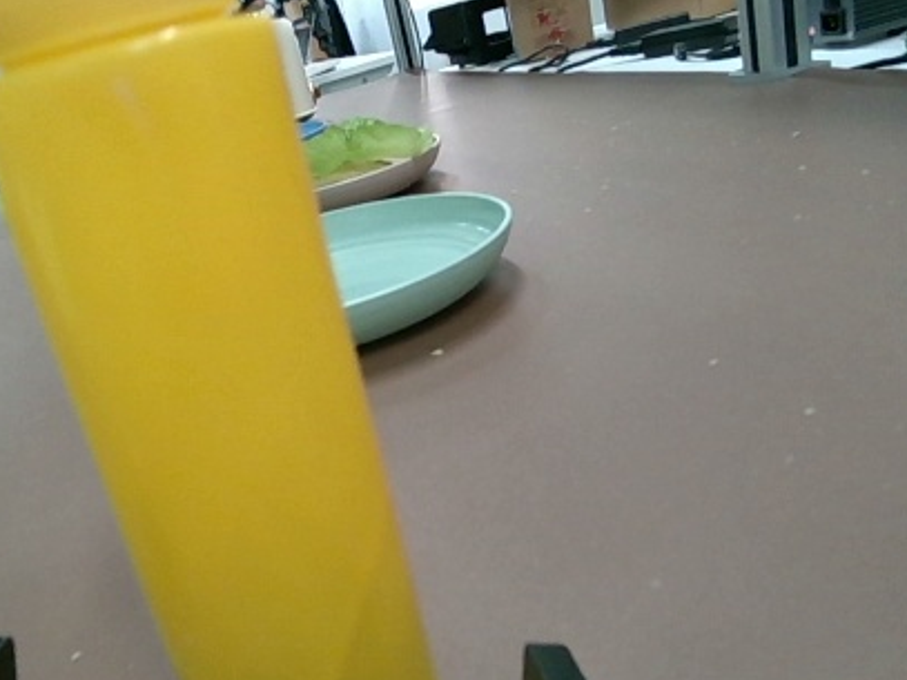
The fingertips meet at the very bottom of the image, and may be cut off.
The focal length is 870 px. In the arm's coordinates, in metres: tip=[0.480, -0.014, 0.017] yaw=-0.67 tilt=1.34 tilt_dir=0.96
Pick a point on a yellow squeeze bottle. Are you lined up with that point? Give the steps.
Yellow squeeze bottle: pixel (186, 344)
Spot straight below the gripper: (278, 661)
Gap right in the picture ≈ 0.010 m (as if seen from straight overhead; perspective puts the point's pixel left of the landing spot)
Gap up in the picture ≈ -0.022 m (as if seen from straight overhead; perspective puts the point's pixel above the landing spot)
Picture right, in the arm's axes = (cos(yaw), sin(yaw)) = (cos(-0.67), sin(-0.67)) = (0.784, -0.621)
Picture up, in the arm's axes = (-sin(yaw), cos(yaw)) = (0.621, 0.784)
Move = gap right · picture right + gap up · picture up = 0.010 · (0.784, -0.621) + (-0.022) · (0.621, 0.784) = (-0.006, -0.023) m
New position = tip + move = (0.480, -0.014) + (-0.006, -0.023) = (0.474, -0.037) m
Distance to move = √((-0.006)² + (-0.023)²) = 0.024 m
Lined up (within 0.02 m)? 0.024 ≥ 0.02, so no
